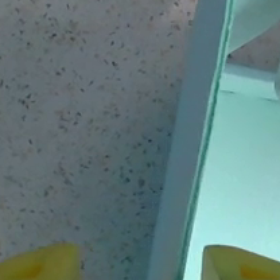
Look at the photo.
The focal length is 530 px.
How far off is the point at [123, 199] from whoever took this picture? Tell me briefly. -> 261mm or so.
How far off is the point at [157, 133] from whoever took this picture? Tell me briefly. -> 261mm or so.
How far off is the point at [82, 23] from whoever took this picture? Tell me briefly. -> 262mm or so.
How far off is the point at [13, 242] from whoever took this picture? Tell me briefly. -> 262mm or so.
